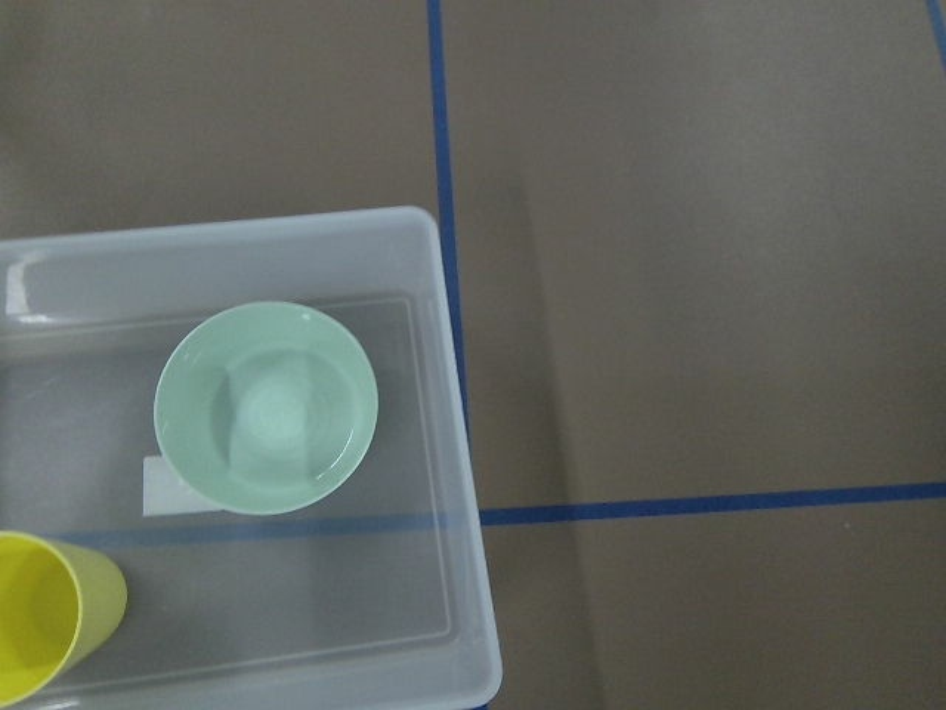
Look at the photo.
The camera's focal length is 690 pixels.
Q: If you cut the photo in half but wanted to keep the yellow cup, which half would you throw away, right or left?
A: right
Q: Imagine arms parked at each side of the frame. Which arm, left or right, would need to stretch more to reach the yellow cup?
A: right
